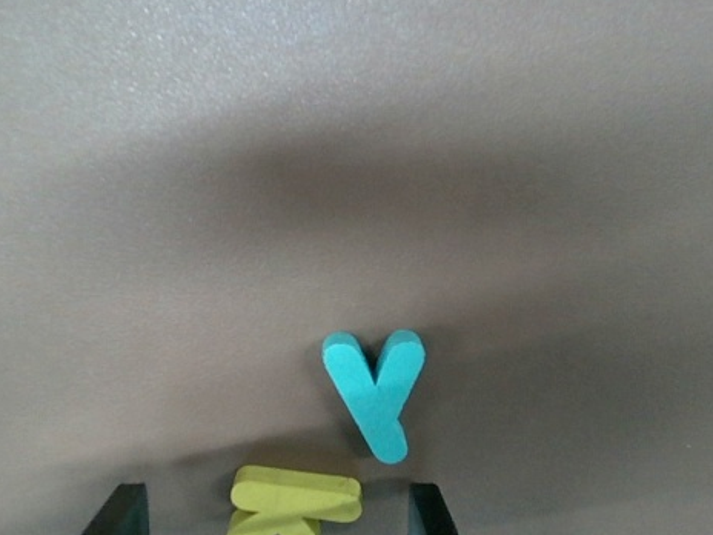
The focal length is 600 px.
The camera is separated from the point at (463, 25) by 128 mm.
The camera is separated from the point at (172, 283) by 141 mm.
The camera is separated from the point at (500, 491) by 159 mm.
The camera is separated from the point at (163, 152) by 133 mm.
